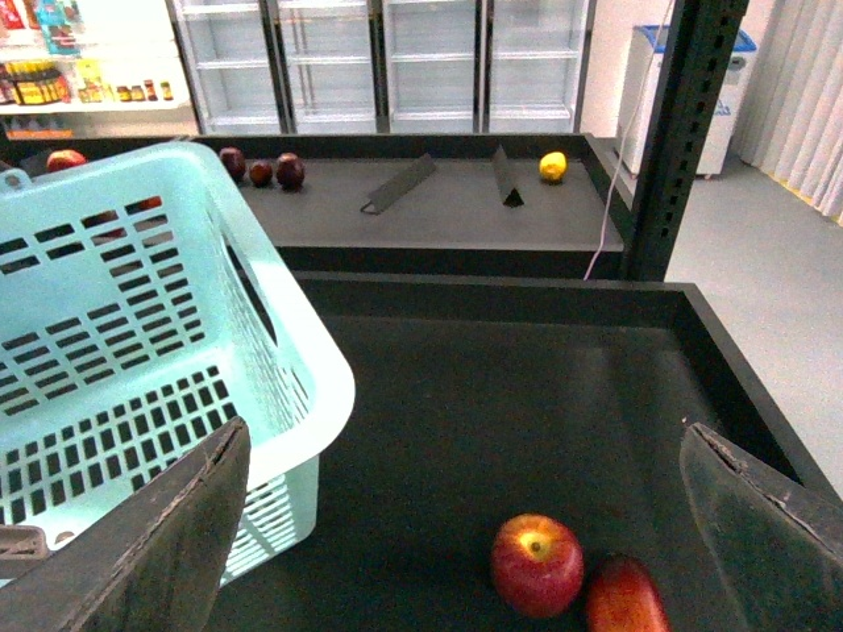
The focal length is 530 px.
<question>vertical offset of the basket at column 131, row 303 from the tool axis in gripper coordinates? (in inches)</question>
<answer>5.1 inches down.</answer>
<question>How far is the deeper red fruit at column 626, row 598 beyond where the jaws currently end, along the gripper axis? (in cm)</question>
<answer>About 18.2 centimetres.</answer>
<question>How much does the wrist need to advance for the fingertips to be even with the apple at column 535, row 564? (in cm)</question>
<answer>About 20.6 centimetres.</answer>
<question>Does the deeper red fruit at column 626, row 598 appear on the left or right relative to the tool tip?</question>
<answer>Right.</answer>
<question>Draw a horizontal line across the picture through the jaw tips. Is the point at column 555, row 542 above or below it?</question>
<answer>Below.</answer>
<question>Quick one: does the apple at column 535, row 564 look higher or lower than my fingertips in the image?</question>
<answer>Lower.</answer>
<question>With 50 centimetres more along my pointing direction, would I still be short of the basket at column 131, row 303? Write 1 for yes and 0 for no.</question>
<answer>0</answer>
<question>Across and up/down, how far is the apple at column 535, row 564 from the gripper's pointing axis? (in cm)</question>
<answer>8.8 centimetres to the right, 33.2 centimetres down.</answer>
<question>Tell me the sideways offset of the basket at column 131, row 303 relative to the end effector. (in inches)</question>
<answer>9.6 inches to the left.</answer>
